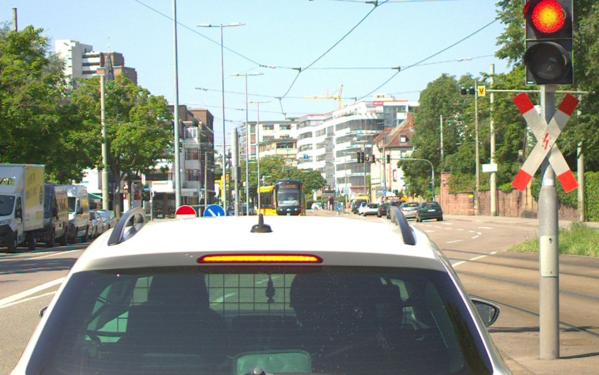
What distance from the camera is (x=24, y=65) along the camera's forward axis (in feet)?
216

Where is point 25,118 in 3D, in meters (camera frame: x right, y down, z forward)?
(-10.69, -2.67, 64.97)

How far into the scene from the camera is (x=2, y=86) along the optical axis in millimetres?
64262

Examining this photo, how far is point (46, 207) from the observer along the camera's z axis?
61019 millimetres

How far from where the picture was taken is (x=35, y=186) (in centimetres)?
5919

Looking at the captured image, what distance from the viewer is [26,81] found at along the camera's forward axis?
210ft

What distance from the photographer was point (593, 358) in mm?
14023

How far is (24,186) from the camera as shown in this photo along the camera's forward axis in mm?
58852

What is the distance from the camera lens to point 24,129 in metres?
74.0

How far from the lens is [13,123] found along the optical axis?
65.1 meters
